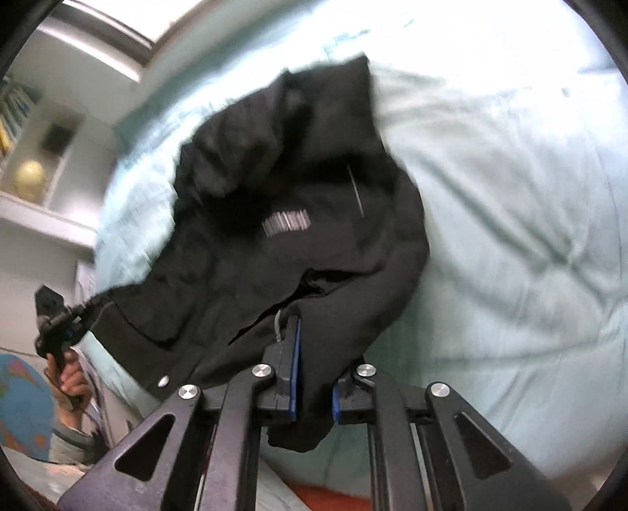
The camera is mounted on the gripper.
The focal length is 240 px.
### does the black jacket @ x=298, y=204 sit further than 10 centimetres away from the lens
Yes

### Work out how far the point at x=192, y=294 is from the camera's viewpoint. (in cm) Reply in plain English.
Measured from the camera, the point at x=192, y=294 is 38.9 centimetres away.

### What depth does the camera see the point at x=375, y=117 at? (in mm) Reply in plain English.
Seen from the camera, the point at x=375, y=117 lies at a depth of 299 millimetres.

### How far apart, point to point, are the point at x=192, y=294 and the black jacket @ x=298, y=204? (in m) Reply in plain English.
The 3D distance between the point at x=192, y=294 and the black jacket @ x=298, y=204 comes to 0.243 metres.

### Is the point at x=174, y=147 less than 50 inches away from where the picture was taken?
Yes

